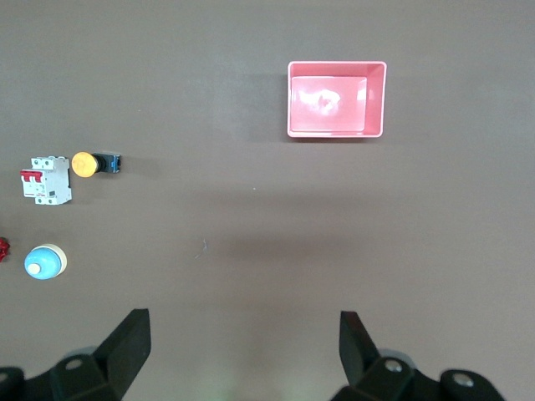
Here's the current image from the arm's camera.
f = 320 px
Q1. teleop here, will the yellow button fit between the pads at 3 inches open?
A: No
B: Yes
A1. B

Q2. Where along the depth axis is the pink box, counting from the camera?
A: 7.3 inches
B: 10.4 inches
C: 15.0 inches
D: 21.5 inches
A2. D

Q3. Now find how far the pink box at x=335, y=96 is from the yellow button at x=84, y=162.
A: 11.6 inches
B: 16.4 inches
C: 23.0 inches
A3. B

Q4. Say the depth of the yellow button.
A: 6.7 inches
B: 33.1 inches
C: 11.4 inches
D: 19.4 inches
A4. D

